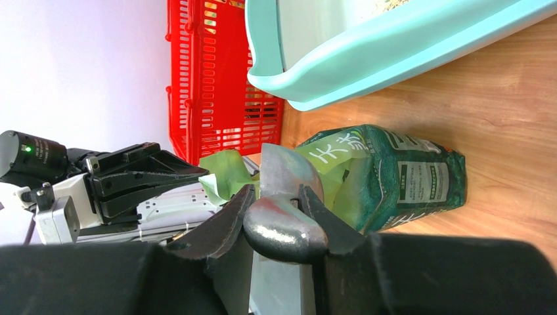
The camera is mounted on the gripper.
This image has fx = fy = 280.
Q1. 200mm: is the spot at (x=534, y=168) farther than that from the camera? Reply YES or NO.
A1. YES

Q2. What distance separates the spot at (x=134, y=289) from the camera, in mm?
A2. 33mm, roughly.

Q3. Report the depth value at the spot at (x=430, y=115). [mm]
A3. 370mm from the camera.

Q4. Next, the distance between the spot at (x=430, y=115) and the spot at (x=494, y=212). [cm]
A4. About 13.8cm.

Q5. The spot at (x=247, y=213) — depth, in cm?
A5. The spot at (x=247, y=213) sits about 9.8cm away.

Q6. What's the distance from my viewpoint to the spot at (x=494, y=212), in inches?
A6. Looks like 12.2in.

